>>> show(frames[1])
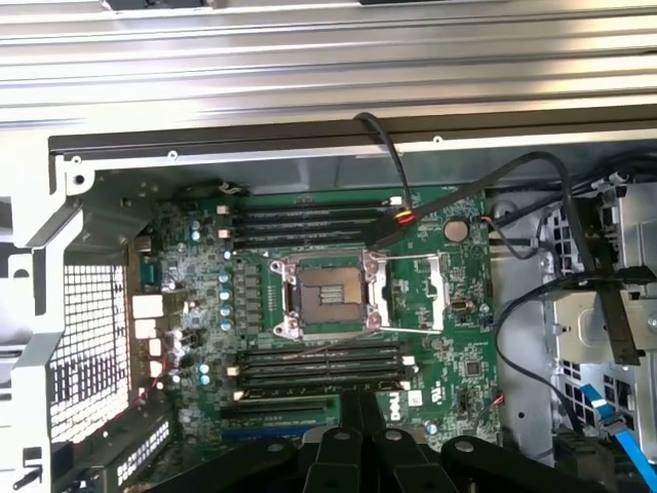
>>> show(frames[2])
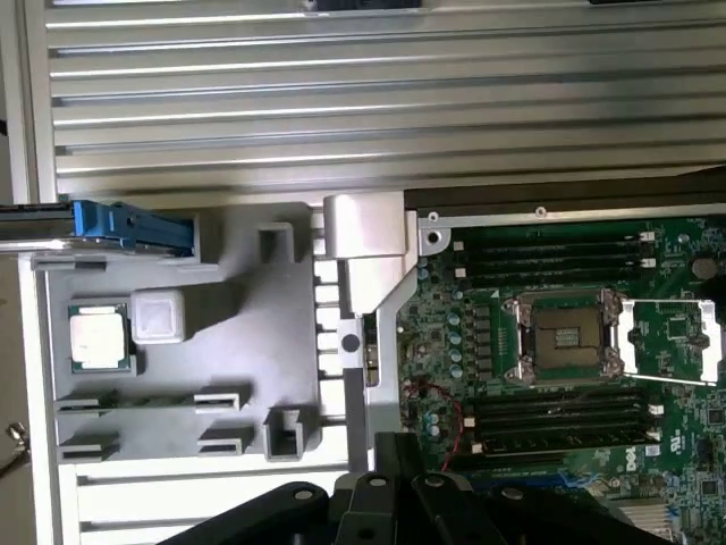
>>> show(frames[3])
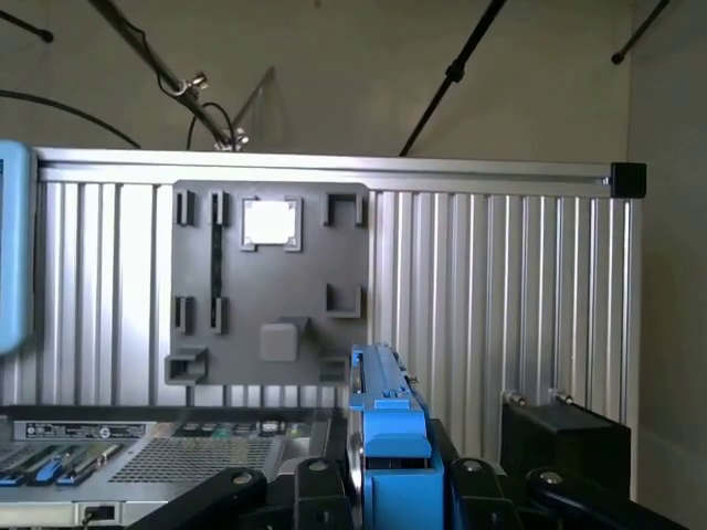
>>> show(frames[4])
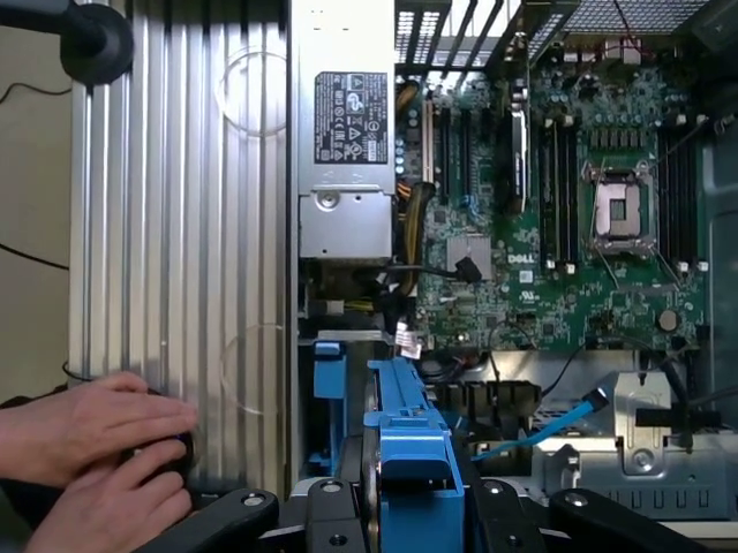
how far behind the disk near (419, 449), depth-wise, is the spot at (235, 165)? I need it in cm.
About 38.2 cm.
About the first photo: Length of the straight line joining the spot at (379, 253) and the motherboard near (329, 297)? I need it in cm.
About 5.9 cm.
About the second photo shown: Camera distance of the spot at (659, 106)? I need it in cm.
About 37.7 cm.
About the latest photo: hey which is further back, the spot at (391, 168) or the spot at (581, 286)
The spot at (581, 286).
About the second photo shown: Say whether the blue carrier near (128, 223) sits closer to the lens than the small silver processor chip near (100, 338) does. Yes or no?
Yes.
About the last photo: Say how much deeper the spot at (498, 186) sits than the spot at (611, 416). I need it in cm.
About 7.6 cm.
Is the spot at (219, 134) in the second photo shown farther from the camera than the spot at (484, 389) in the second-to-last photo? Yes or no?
No.
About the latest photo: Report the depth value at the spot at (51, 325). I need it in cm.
About 131.9 cm.
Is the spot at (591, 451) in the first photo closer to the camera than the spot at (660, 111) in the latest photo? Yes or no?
Yes.
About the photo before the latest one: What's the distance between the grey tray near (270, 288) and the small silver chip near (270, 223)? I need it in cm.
About 6.9 cm.
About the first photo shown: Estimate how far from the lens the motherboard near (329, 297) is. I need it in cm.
About 35.7 cm.
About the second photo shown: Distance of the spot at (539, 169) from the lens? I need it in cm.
About 37.7 cm.
